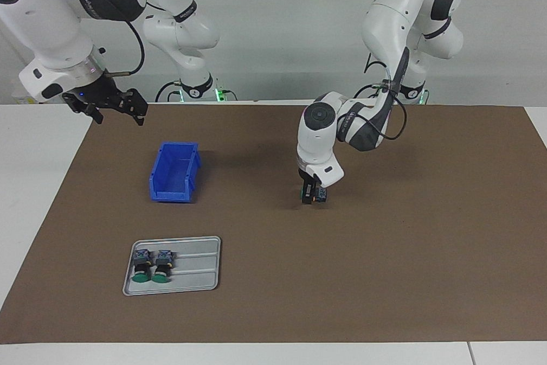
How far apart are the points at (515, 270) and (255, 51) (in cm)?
149.2
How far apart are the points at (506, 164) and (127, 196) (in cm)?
121.0
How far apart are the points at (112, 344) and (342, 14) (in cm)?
156.7
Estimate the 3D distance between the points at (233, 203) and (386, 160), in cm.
51.5
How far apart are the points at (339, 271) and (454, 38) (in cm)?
81.7
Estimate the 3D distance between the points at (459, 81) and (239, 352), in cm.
189.2
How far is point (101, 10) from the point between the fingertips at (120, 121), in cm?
27.6
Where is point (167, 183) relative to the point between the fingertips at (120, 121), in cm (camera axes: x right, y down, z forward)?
-0.5, 15.2, 27.7
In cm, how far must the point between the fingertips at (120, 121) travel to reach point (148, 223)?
33.3
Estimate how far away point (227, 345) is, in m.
0.78
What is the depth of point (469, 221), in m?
0.97
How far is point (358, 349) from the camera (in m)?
0.78
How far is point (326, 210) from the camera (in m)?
0.99
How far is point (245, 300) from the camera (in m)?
0.84
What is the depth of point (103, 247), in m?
0.91
